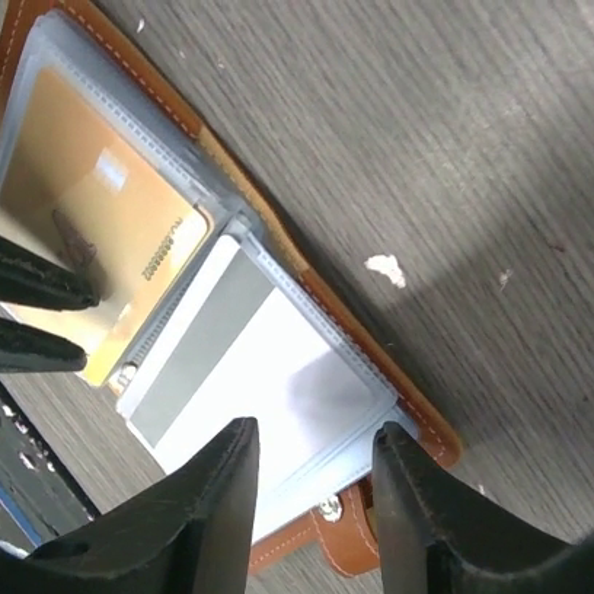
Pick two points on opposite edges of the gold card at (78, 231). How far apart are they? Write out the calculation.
Real size ≈ 5.3 cm
Opposite edges: (6, 167), (157, 301)
Apparent size = √((157 - 6)² + (301 - 167)²) = 202 px
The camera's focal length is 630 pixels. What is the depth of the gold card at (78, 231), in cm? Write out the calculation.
Depth = focal length × real size / apparent size = 630 × 5.3 / 202 = 16.5 cm
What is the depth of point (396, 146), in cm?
13.0
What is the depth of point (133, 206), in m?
0.15
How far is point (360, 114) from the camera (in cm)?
13.1
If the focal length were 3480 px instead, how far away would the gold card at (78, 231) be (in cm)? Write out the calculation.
Depth = focal length × real size / apparent size = 3480 × 5.3 / 202 = 91.3 cm
